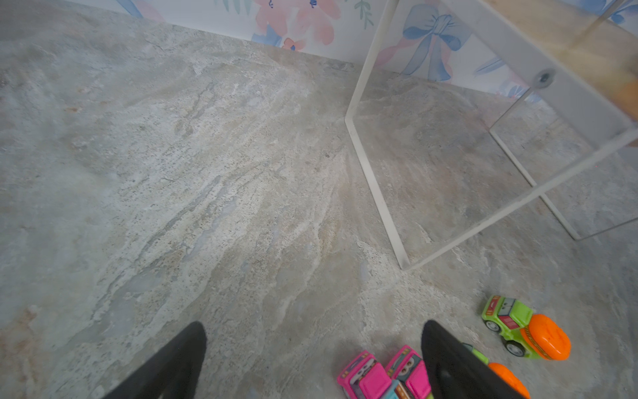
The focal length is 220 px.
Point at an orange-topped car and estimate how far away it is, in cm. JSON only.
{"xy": [535, 338], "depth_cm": 18.2}
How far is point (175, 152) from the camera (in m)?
0.225
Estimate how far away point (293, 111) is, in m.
0.301
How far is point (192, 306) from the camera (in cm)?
16.2
